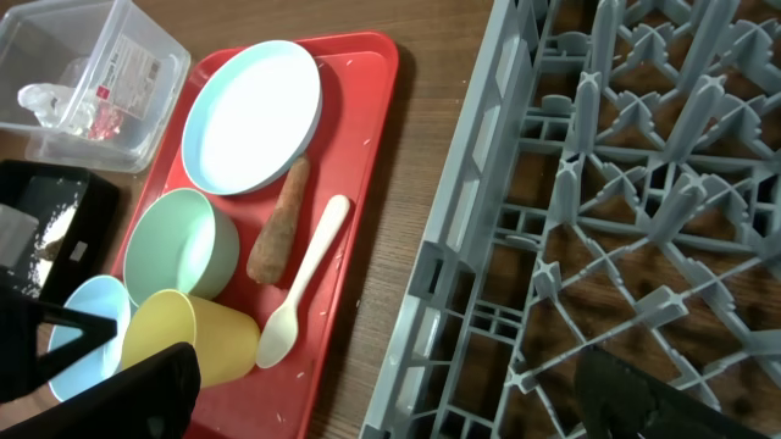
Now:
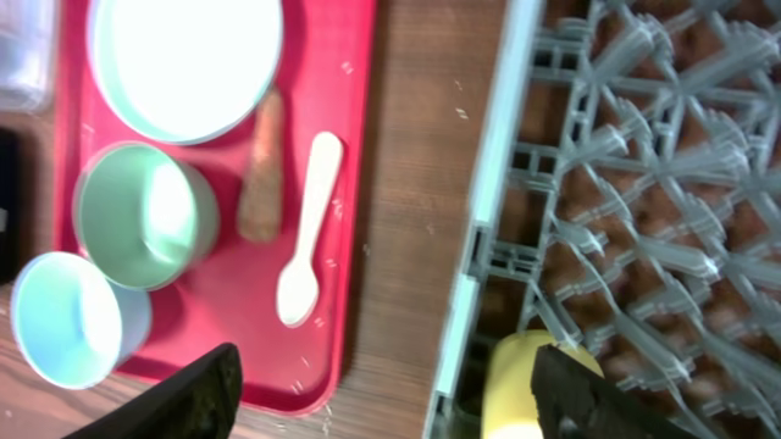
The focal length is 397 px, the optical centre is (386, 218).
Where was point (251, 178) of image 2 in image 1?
[268, 225]
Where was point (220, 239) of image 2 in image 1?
[233, 279]
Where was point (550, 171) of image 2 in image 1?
[538, 232]
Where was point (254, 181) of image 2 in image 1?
[269, 227]
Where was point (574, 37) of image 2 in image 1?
[561, 114]
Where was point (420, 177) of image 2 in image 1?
[416, 237]
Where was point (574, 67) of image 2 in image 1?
[563, 139]
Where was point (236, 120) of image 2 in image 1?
[268, 178]
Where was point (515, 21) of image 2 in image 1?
[474, 75]
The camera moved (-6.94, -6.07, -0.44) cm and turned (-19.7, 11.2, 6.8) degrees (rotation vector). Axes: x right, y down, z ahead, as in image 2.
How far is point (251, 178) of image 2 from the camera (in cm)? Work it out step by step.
Match in image 1: (268, 225)
Lens distortion: small
With the camera's turn undone = (268, 225) rotated by (19.7, -11.2, -6.8) degrees = (161, 100)
Disparity in x = 161 - 251 = -90 px
Pixels from centre = 161 - 386 = -225 px
Depth = (focal length * move right - pixels from centre * move ahead) / disparity = (397 * (-6.94) - (-225) * (-0.44)) / (-90) = (-2755.18 - 99) / (-90) = -2854.18 / (-90) = 31.7 cm
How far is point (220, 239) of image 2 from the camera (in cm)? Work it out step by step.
Match in image 1: (233, 279)
Lens distortion: small
With the camera's turn undone = (233, 279) rotated by (19.7, -11.2, -6.8) degrees = (136, 165)
Disparity in x = 136 - 220 = -84 px
Pixels from centre = 136 - 386 = -250 px
Depth = (focal length * move right - pixels from centre * move ahead) / disparity = (397 * (-6.94) - (-250) * (-0.44)) / (-84) = (-2755.18 - 110) / (-84) = -2865.18 / (-84) = 34.1 cm
